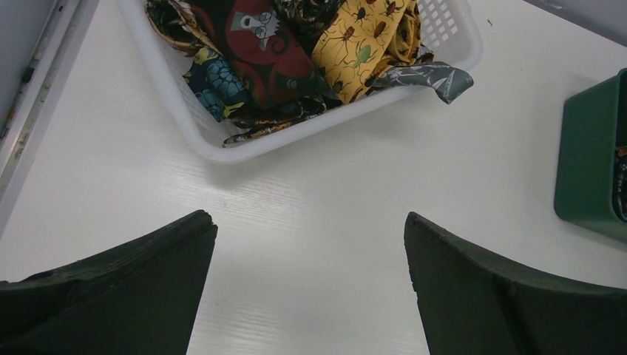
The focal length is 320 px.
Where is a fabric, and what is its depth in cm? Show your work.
Location: (436, 75)
Opposite edges: (388, 70), (468, 88)
Size in the image = sqrt((468 - 388)**2 + (88 - 70)**2) = 82 px
True size ~ 8.4 cm
Distance from the camera = focal length * true size / size in the image = 320 * 8.4 / 82 = 32.8 cm
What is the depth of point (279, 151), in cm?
39.6
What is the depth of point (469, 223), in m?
0.451
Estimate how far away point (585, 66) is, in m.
0.563
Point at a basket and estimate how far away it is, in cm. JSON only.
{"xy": [451, 38], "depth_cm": 38.9}
